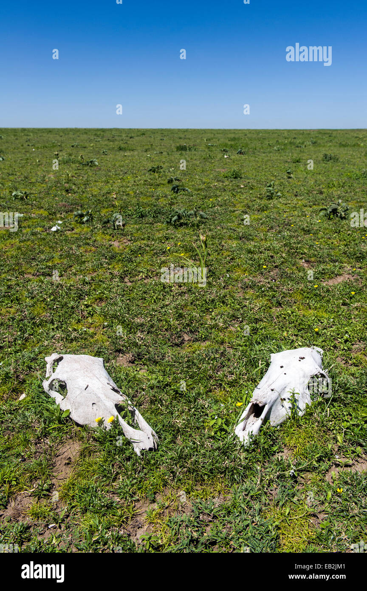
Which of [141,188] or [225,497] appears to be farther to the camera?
[141,188]

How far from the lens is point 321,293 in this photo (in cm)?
608

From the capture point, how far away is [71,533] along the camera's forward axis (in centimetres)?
265

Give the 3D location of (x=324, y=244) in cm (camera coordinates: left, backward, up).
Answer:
(-375, -830, 136)

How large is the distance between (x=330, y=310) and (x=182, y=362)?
2.97 meters

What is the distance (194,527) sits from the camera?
270cm

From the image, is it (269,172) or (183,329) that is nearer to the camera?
(183,329)

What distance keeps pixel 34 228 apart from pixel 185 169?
1125 centimetres

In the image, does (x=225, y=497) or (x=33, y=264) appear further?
(x=33, y=264)

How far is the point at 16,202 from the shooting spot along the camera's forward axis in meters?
11.6

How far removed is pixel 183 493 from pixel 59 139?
40012 millimetres

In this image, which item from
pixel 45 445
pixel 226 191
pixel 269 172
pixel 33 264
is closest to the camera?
pixel 45 445

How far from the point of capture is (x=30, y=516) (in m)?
2.78

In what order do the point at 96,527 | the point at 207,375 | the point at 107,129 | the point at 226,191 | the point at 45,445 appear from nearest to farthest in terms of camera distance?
1. the point at 96,527
2. the point at 45,445
3. the point at 207,375
4. the point at 226,191
5. the point at 107,129

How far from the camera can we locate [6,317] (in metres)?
5.40

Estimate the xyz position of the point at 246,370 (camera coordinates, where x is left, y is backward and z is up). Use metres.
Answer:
(-0.86, -4.30, -1.03)

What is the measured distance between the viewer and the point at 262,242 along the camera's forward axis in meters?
8.45

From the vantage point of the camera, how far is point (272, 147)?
27734 millimetres

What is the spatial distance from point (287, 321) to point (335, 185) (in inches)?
455

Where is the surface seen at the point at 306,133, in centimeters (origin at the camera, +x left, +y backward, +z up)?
(-1801, -4547, 2366)

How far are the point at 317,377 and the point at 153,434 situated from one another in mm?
2003

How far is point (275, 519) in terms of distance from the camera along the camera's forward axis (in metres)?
2.72

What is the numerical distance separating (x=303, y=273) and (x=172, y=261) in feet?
9.80
